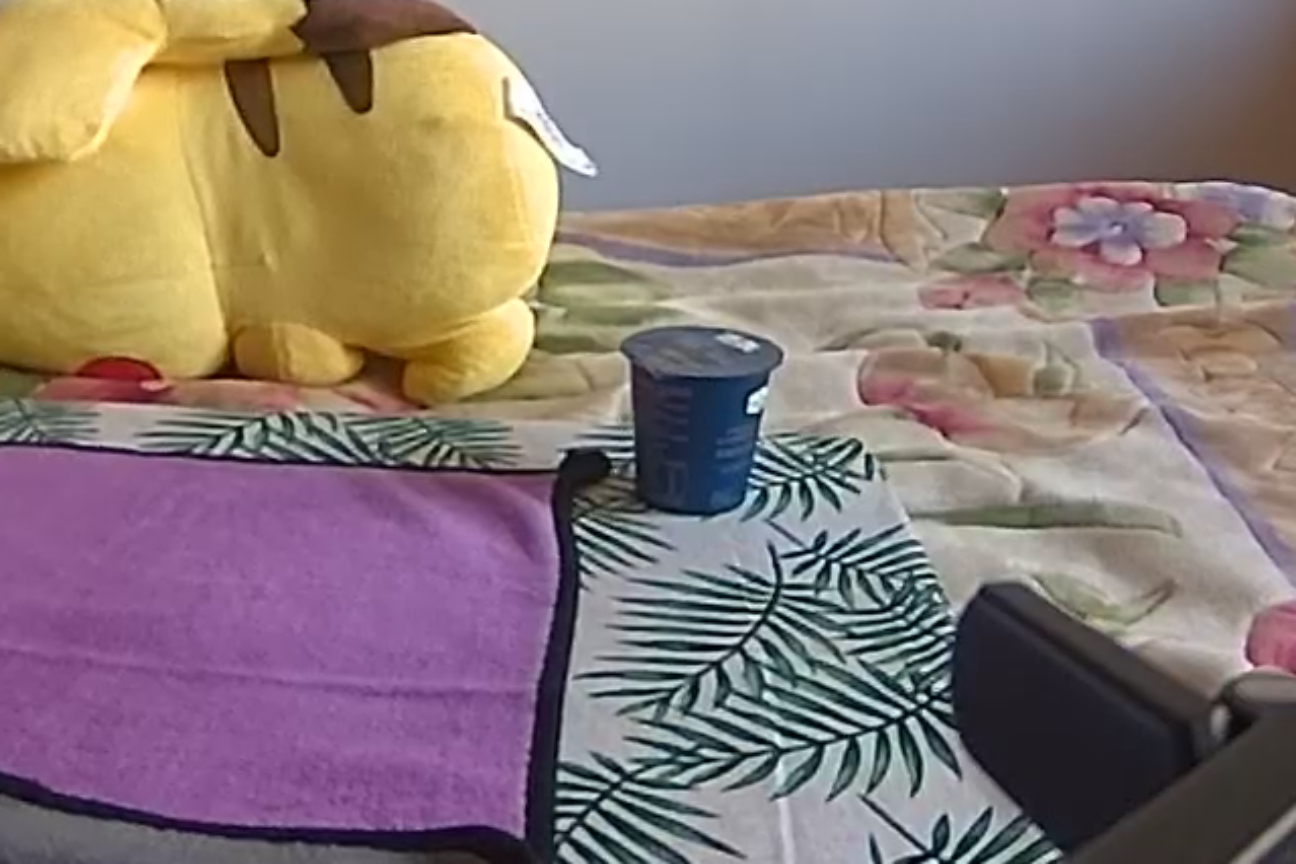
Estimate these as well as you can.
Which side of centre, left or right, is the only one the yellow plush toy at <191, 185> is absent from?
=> right
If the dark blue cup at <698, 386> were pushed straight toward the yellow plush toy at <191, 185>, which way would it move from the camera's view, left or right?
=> left
